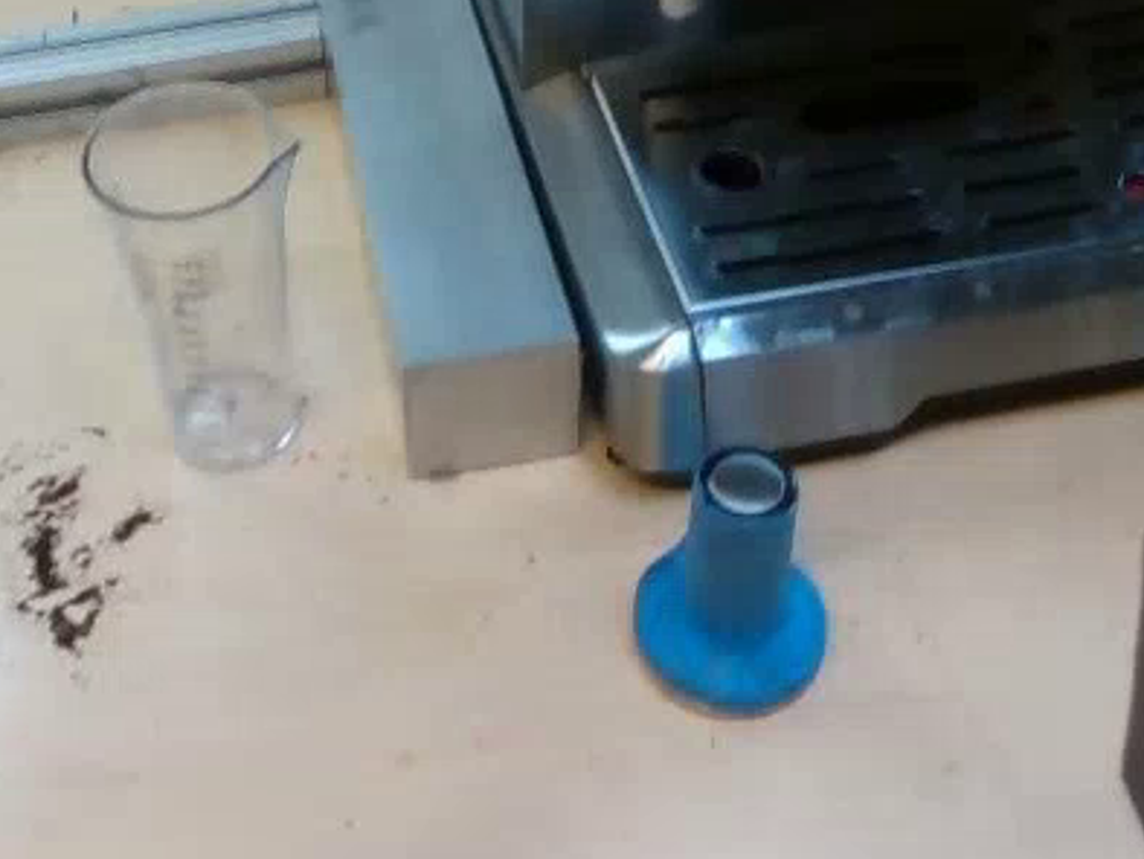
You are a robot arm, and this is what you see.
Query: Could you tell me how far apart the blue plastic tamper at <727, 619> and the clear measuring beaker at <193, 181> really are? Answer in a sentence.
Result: The Euclidean distance from the blue plastic tamper at <727, 619> to the clear measuring beaker at <193, 181> measures 18.7 cm.
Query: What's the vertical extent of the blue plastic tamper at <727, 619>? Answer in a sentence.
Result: The blue plastic tamper at <727, 619> rises 7.1 cm from the work surface.
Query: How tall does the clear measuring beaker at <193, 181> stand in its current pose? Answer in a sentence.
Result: In this pose, the height of the clear measuring beaker at <193, 181> is 11.3 cm.
